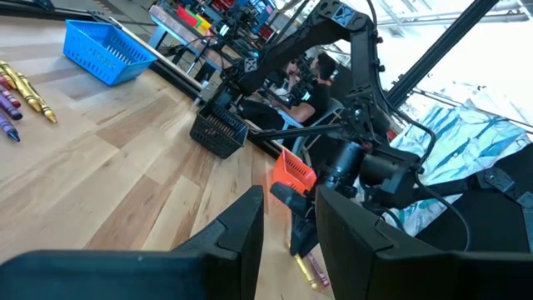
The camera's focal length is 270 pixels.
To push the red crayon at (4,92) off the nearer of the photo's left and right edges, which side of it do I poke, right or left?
right
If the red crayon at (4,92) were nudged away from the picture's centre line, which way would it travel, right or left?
left
